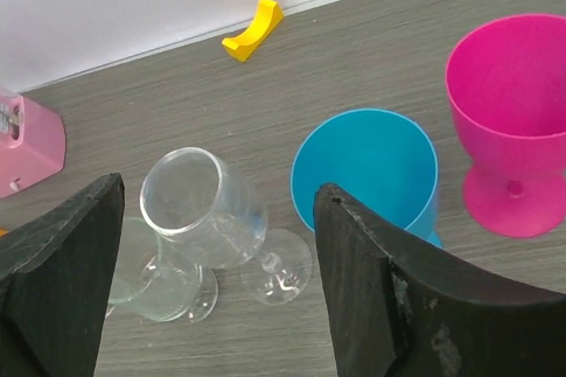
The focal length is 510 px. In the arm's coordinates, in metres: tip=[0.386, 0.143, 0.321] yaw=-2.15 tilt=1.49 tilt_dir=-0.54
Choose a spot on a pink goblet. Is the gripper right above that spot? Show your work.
Pink goblet: at (531, 105)
Spot straight below the gripper: (393, 367)
Gap right in the picture ≈ 0.130 m
Gap up in the picture ≈ 0.134 m
Picture right, in the arm's axes = (cos(yaw), sin(yaw)) = (cos(-2.15), sin(-2.15)) = (-0.547, -0.837)
Picture up, in the arm's axes = (-sin(yaw), cos(yaw)) = (0.837, -0.547)
Move = gap right × picture right + gap up × picture up = 0.130 × (-0.547, -0.837) + 0.134 × (0.837, -0.547) = (0.041, -0.182) m
New position = tip + move = (0.386, 0.143) + (0.041, -0.182) = (0.427, -0.039) m
Length of the move = √(0.041² + (-0.182)²) = 0.187 m
Lined up (within 0.02 m)? 0.187 ≥ 0.02, so no
